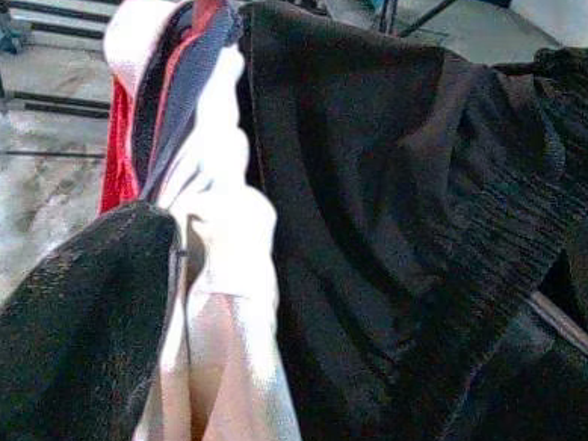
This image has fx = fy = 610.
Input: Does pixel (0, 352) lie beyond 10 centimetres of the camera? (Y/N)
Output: N
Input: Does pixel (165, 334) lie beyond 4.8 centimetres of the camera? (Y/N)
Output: Y
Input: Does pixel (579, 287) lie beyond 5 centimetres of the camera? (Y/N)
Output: Y
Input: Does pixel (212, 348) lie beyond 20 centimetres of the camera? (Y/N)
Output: N
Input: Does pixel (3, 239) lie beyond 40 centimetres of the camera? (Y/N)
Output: Y
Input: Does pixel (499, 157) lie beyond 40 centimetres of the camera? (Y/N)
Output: N
